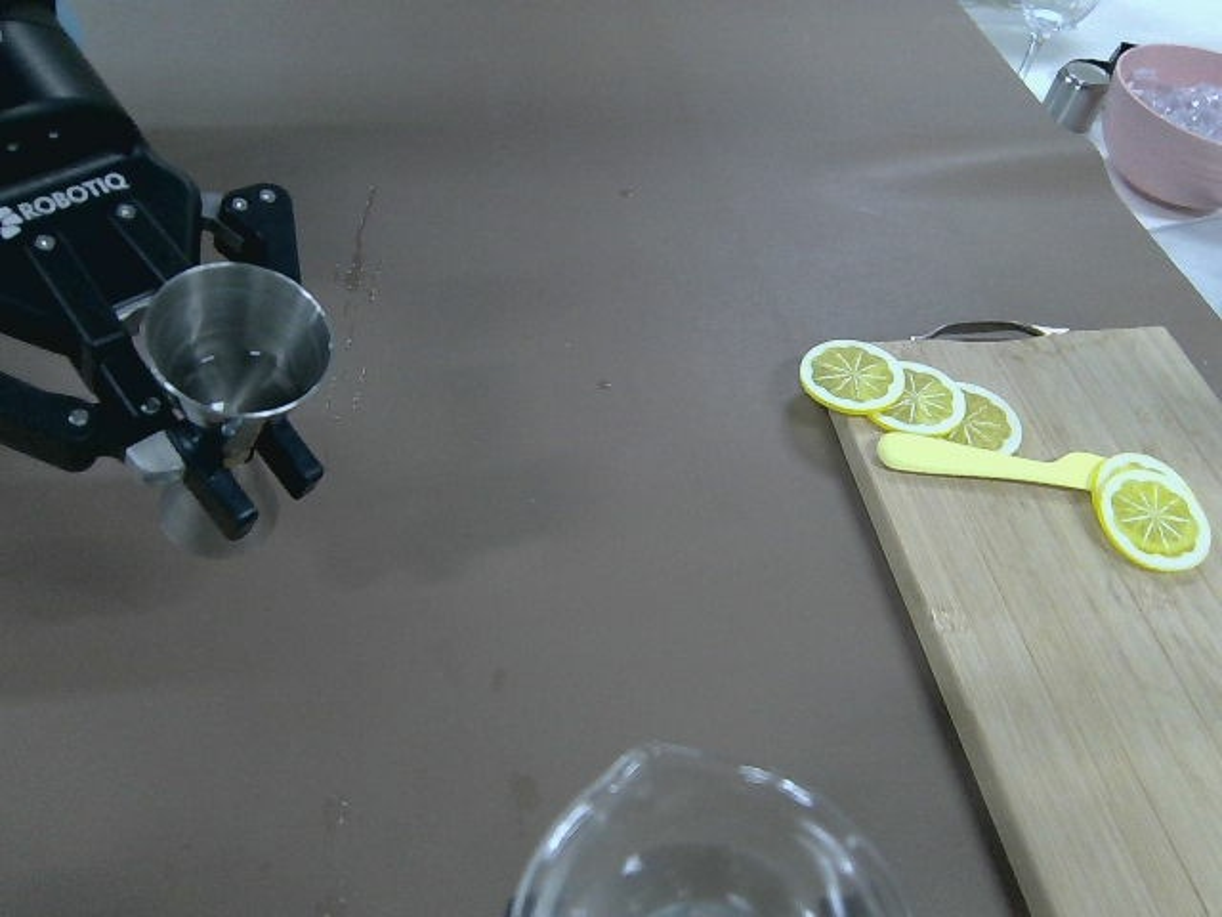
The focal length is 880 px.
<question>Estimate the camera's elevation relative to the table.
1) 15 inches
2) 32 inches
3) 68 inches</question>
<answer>1</answer>
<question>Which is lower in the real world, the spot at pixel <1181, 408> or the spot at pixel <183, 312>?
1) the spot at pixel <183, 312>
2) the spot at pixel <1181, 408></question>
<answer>2</answer>
